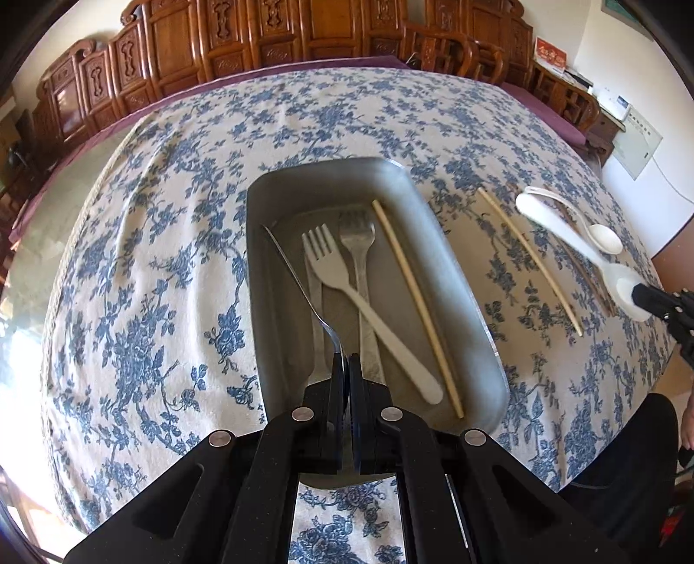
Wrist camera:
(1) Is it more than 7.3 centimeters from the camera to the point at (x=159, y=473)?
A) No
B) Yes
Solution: B
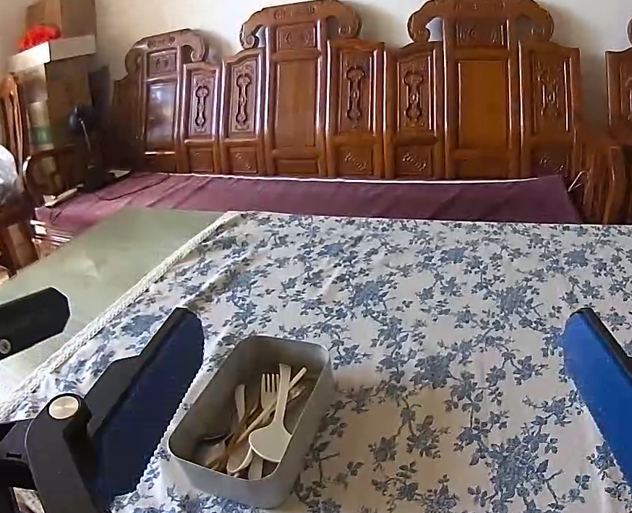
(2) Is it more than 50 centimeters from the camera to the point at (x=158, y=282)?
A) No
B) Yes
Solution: B
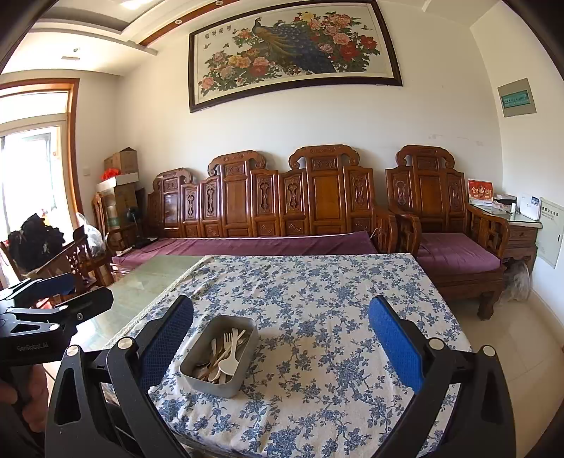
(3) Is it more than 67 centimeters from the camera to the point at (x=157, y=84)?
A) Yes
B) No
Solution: A
